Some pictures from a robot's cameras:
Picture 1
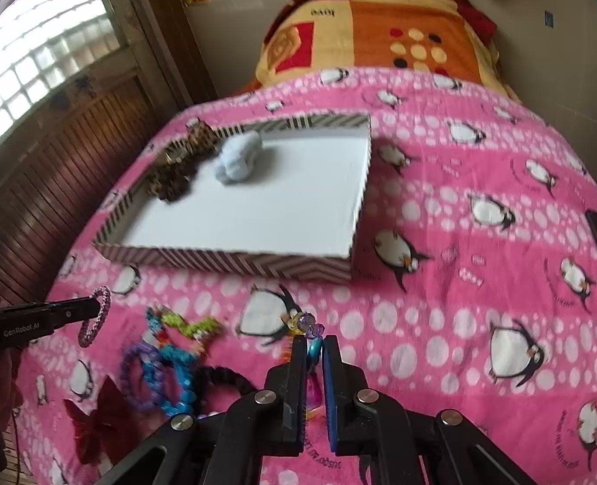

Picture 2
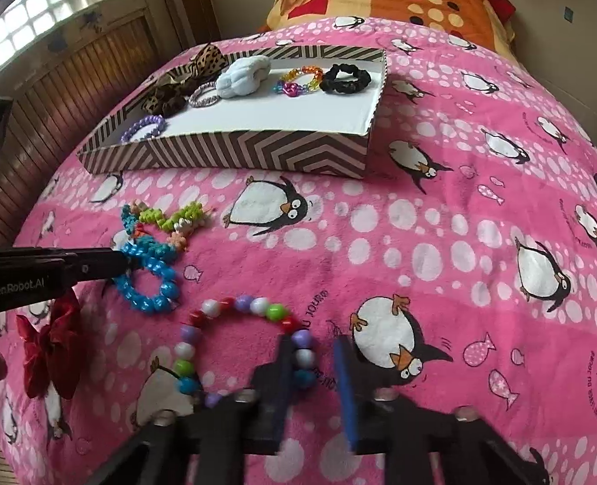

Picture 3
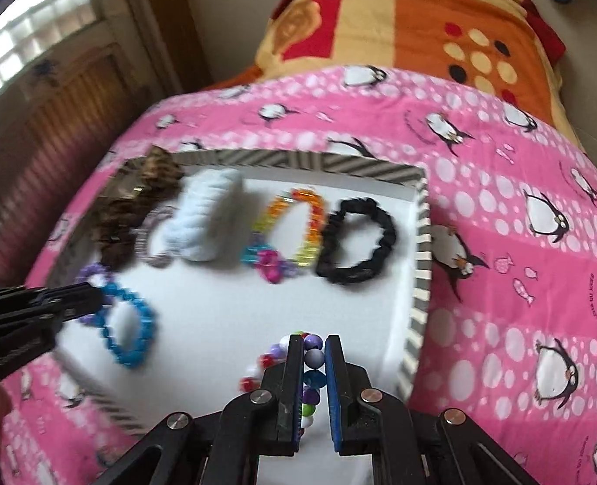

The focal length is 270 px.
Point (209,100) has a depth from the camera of 359 millimeters.
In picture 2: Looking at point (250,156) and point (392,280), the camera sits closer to point (392,280).
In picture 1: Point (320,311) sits 193 millimeters from the camera.
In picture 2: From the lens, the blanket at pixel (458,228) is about 147 millimeters away.
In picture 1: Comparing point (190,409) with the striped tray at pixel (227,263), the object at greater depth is the striped tray at pixel (227,263).
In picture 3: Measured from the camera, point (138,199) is 240 millimeters away.
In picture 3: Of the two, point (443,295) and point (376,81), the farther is point (376,81).
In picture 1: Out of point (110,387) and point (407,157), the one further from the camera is point (407,157).
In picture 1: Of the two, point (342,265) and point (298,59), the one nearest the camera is point (342,265).
